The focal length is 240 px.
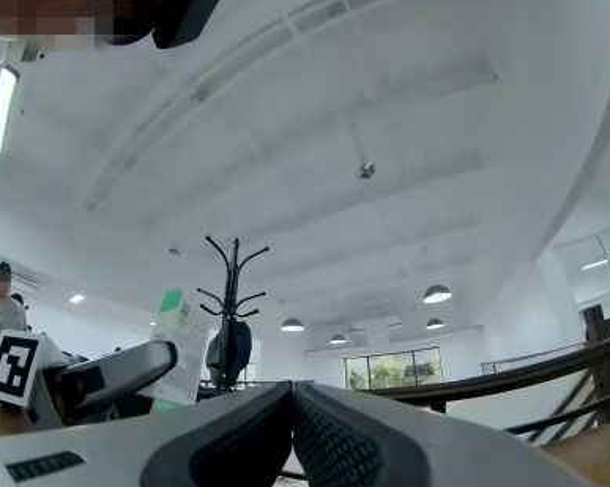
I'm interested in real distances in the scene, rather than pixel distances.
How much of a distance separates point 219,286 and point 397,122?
20.353ft

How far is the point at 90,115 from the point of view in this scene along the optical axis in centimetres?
237.2

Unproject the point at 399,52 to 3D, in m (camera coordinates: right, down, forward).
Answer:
(1.155, -2.311, 2.406)

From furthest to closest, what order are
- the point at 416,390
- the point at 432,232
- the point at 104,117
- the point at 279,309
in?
the point at 279,309, the point at 432,232, the point at 104,117, the point at 416,390

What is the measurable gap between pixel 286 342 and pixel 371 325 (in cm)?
324.4

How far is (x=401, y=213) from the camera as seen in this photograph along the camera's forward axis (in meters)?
4.918

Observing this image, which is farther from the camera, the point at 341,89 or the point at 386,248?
the point at 386,248

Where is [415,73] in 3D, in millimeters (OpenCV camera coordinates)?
(1430, -2203, 2624)

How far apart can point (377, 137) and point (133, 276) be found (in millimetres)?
7035

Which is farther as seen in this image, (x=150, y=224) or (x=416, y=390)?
(x=150, y=224)

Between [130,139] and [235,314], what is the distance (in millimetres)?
3291

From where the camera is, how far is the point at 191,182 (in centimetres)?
386.7

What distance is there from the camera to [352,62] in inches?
99.50

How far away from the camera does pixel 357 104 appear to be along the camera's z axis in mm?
3011

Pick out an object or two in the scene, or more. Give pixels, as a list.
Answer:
- carton [175,331]

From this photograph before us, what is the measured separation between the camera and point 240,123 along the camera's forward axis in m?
3.112

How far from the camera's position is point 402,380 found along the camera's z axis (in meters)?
8.064

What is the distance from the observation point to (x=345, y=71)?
8.618ft
